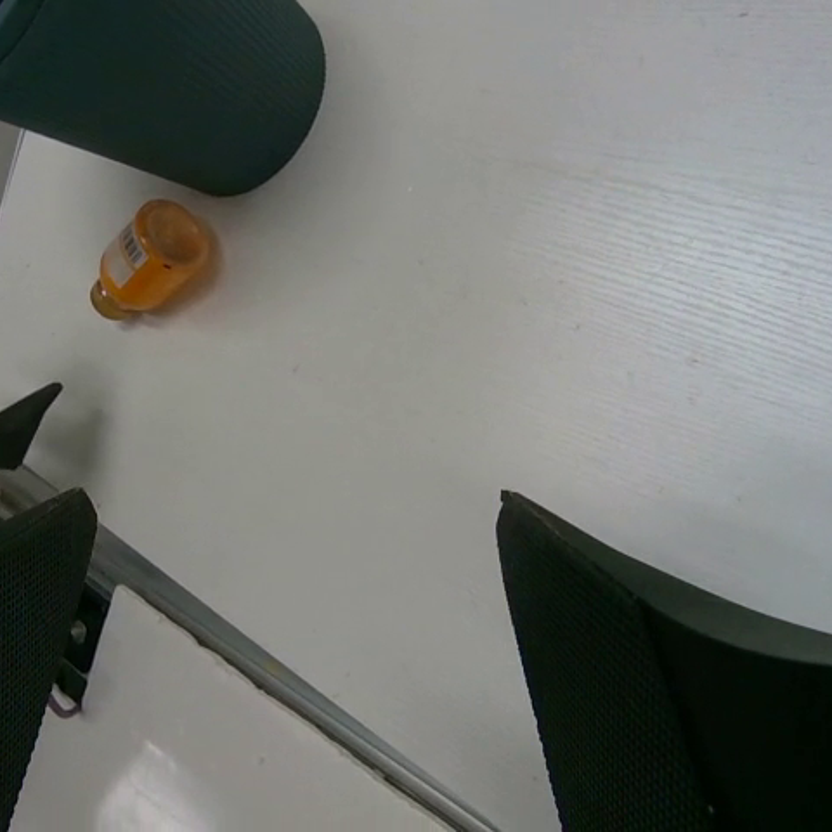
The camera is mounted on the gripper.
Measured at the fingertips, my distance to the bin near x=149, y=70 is 35 cm.
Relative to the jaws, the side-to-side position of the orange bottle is 13 cm to the left.
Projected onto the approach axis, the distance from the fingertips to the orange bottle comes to 34 cm.
